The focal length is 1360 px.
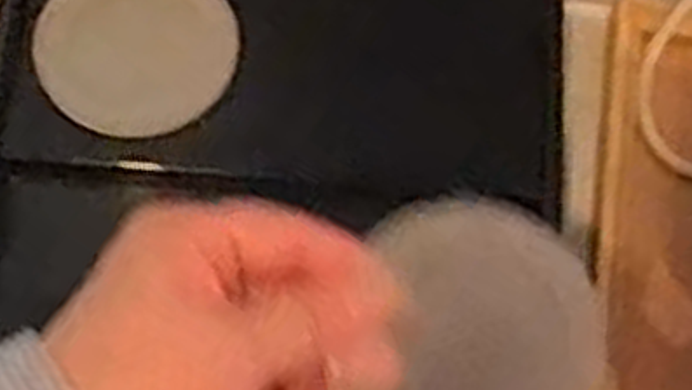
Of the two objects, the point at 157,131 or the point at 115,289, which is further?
the point at 157,131

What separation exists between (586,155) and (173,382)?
0.264 metres

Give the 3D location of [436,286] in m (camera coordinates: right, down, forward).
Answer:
(0.025, 0.025, 0.377)

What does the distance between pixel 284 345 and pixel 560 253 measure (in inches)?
3.18

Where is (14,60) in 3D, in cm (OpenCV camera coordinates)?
(-12.8, -5.2, 52.8)

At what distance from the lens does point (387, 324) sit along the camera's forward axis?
0.378m

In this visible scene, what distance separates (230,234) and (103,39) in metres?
0.183

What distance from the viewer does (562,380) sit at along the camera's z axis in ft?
1.236

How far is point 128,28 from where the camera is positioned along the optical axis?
531 millimetres

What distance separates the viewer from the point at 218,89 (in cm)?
52.8

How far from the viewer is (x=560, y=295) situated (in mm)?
376

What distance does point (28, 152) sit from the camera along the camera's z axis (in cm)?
52.2

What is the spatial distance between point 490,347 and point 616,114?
20.2 centimetres

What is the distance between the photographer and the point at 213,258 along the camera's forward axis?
36.6cm

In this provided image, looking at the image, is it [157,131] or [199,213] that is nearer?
[199,213]

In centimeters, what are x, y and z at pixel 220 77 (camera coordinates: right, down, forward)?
(-4.8, -4.5, 52.9)

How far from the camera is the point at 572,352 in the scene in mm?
376

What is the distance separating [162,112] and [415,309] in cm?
18.3

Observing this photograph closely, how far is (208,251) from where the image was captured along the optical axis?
366 mm

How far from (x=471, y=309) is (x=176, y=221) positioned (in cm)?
8.5
